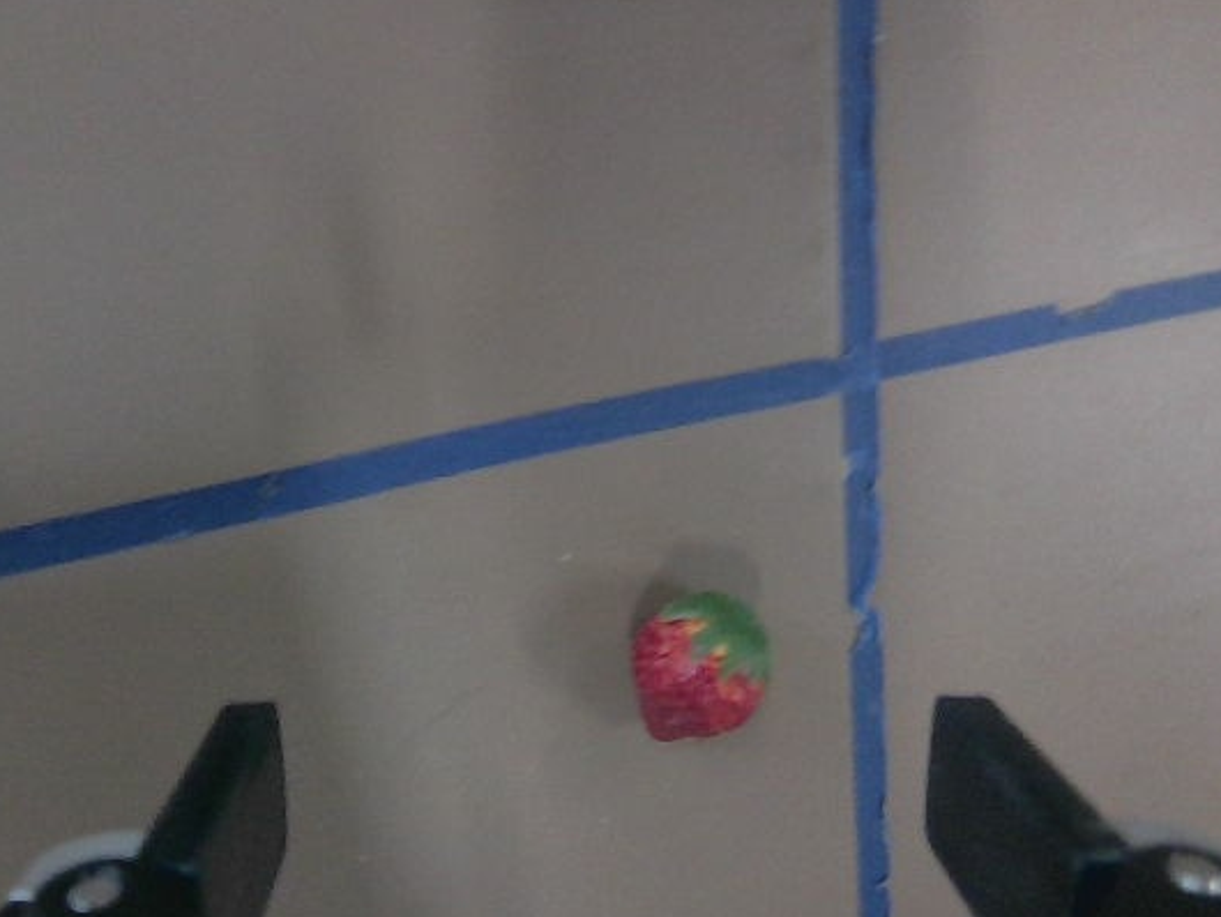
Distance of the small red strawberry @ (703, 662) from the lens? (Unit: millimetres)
Seen from the camera, the small red strawberry @ (703, 662) lies at a depth of 238 millimetres.
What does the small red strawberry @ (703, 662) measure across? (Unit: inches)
The span of the small red strawberry @ (703, 662) from edge to edge is 1.2 inches.
